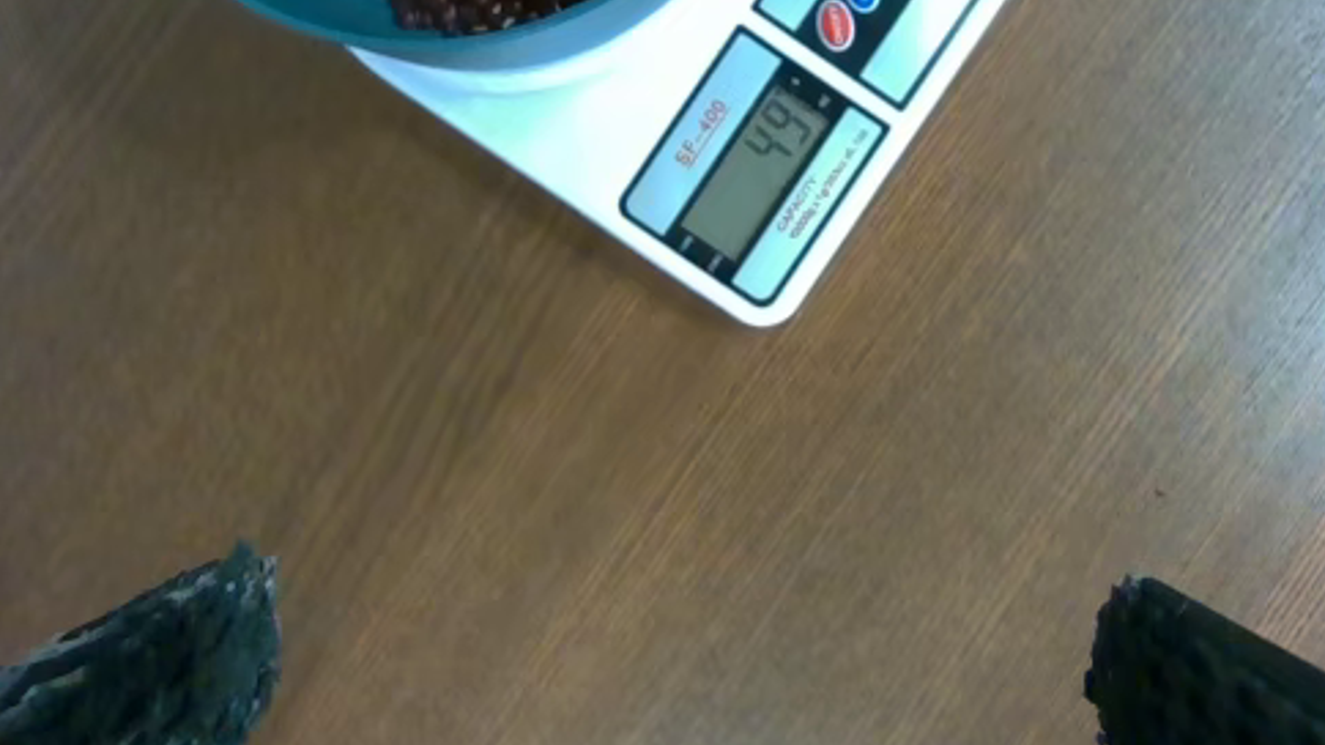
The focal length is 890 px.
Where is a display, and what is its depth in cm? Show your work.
Position in the image: (787, 127)
Opposite edges: (709, 242), (801, 102)
Span in the image = √((801 − 709)² + (242 − 102)²) = 168 px
Physical span ≈ 5.1 cm
Depth = focal length × physical span ÷ span in the image = 890 × 5.1 ÷ 168 = 27.0 cm
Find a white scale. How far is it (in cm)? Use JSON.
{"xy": [713, 135], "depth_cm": 27.0}
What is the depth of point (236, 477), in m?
0.296
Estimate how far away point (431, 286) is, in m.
0.295
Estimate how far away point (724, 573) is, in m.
0.280
